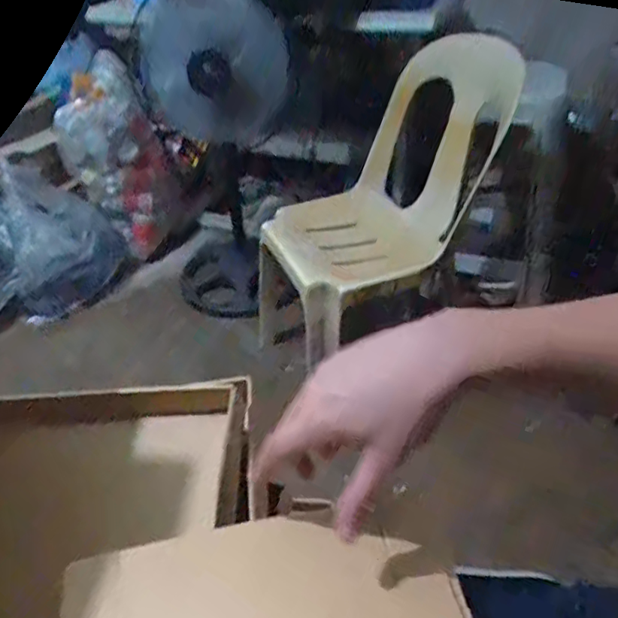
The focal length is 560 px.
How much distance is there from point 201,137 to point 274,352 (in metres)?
0.719

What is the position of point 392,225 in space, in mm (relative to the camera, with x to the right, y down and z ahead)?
(203, -205, 1364)

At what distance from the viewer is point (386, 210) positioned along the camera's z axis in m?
1.340

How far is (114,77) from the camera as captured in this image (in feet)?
5.315

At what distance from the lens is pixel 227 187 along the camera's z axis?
1.790m

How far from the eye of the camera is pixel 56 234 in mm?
1531

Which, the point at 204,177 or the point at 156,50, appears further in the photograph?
the point at 204,177

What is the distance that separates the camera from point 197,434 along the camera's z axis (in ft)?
2.022

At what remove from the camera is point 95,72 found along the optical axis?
1624 millimetres

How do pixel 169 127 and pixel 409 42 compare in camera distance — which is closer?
pixel 409 42

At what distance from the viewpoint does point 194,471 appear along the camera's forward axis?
2.029 ft

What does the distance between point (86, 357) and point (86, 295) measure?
18.8cm

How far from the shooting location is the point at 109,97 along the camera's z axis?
5.296ft

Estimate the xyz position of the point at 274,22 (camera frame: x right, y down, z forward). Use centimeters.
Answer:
(-8.7, -71.6, 139.3)

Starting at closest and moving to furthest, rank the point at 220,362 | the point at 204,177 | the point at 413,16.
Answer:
1. the point at 413,16
2. the point at 220,362
3. the point at 204,177

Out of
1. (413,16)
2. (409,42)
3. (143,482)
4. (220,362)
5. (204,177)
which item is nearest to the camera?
(143,482)

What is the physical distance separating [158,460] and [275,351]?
0.894m

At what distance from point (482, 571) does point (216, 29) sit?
4.941 feet

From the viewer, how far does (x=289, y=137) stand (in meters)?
1.795

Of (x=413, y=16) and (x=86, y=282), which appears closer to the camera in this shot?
(x=413, y=16)

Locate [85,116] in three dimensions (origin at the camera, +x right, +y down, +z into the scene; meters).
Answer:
(-0.642, -0.554, 1.600)

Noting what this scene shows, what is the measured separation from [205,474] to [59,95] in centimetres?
137.6

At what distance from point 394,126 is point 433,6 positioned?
26.0cm
